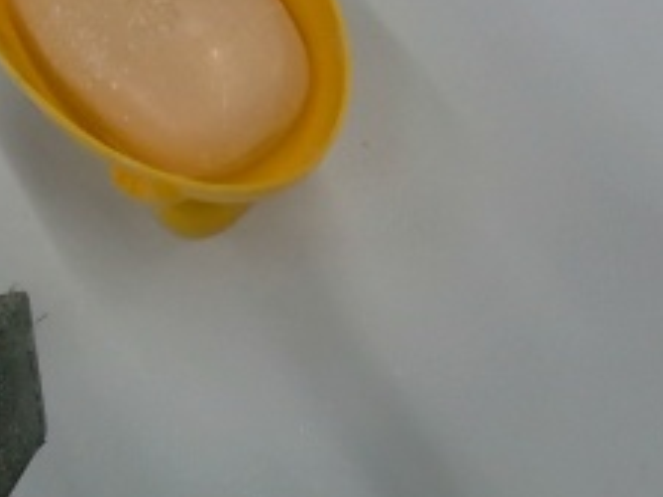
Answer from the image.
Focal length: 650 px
Q: Based on this photo, what's the distance between the dish at (313, 135) and the soap at (156, 37), in centimeters?
A: 4.4 cm.
Q: From where this photo was taken, how far away is the soap at (156, 37), in centimeters?
A: 15.3 cm.
Q: distance camera the dish at (313, 135)
(Unit: centimeters)
A: 16.2 cm.
Q: Quick sanity check: pixel (477, 141) more than 8.1 cm out from the camera? (Y/N)
A: Y.
Q: Looking at this photo, what's the depth of pixel (114, 194), in centimeters?
A: 18.9 cm.
Q: need distance pixel (200, 129) to pixel (477, 141)
(Unit: centimeters)
A: 9.1 cm.
Q: How far off is pixel (272, 465) from whoever took this picture, in centimeters?
A: 16.5 cm.
